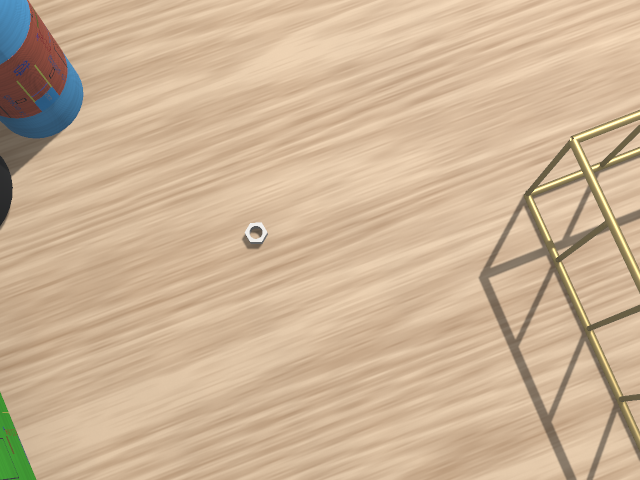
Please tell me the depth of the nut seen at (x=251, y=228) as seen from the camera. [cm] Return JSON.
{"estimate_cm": 59.5}

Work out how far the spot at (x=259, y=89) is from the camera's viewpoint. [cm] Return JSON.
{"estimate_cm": 62.0}

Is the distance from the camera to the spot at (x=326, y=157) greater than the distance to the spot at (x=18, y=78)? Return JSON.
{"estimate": true}

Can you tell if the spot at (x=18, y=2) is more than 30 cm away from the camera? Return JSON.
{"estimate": true}

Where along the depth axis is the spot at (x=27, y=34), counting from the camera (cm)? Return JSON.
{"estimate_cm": 50.6}

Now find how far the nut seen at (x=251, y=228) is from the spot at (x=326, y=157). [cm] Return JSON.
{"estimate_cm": 7.0}

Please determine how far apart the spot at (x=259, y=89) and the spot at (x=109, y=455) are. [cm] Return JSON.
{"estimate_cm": 25.8}

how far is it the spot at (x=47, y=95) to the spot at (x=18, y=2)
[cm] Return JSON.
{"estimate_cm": 8.5}

